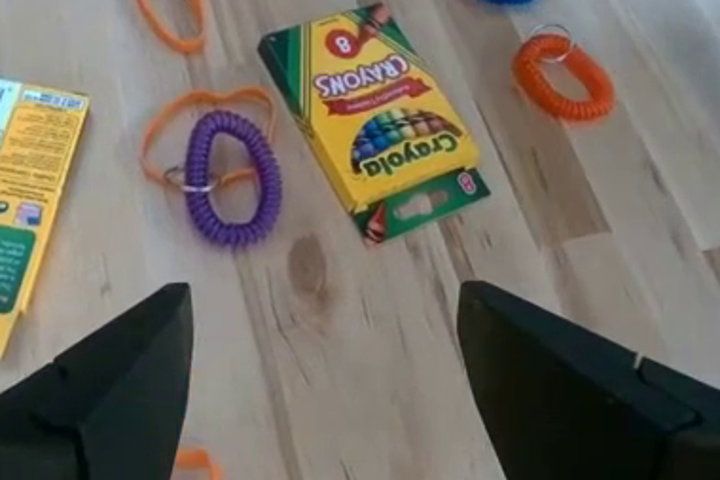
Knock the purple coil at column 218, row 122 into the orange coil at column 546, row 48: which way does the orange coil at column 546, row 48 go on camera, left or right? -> right
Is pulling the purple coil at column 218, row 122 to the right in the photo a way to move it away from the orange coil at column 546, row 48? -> no
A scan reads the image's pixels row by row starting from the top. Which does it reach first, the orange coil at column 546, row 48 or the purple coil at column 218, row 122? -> the orange coil
